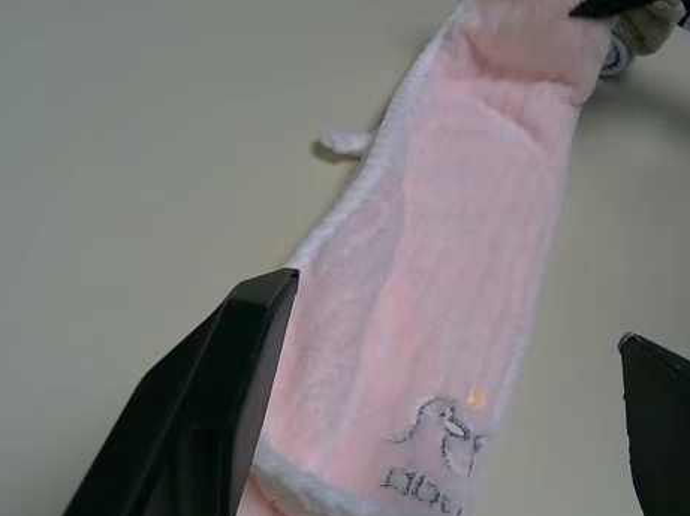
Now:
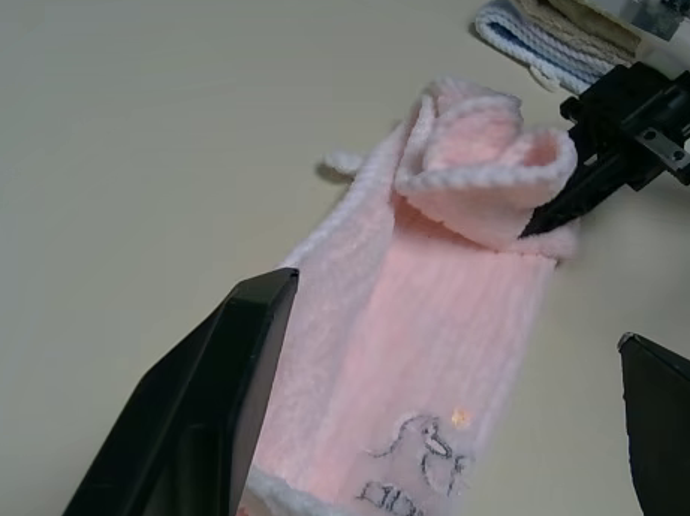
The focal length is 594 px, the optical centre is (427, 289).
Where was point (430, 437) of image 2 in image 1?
[447, 420]
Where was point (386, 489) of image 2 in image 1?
[410, 475]
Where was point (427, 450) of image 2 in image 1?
[446, 433]
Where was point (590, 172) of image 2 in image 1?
moved
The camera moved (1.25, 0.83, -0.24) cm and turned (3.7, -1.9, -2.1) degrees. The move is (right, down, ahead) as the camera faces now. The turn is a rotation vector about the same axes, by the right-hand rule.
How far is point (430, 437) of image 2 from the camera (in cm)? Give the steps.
In image 1: (447, 420)
Lens distortion: small
Corrected for the turn = (447, 420) rotated by (-3.7, 1.9, 2.1) degrees = (462, 462)
Parallax in x = 462 − 430 = 32 px
Pixels from centre = 462 − 427 = 35 px
Depth = (focal length × move right − pixels from centre × move ahead) ÷ parallax = (594 × 1.25 − 35 × (-0.24)) ÷ 32 = (742.5 − (-8.4)) ÷ 32 = 750.9 ÷ 32 = 23.5 cm
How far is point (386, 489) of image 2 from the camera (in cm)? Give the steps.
In image 1: (410, 475)
Lens distortion: small
Corrected for the turn = (410, 475) rotated by (-3.7, 1.9, 2.1) degrees = (422, 518)
Parallax in x = 422 − 386 = 36 px
Pixels from centre = 422 − 427 = -5 px
Depth = (focal length × move right − pixels from centre × move ahead) ÷ parallax = (594 × 1.25 − (-5) × (-0.24)) ÷ 36 = (742.5 − 1.2) ÷ 36 = 741.3 ÷ 36 = 20.6 cm
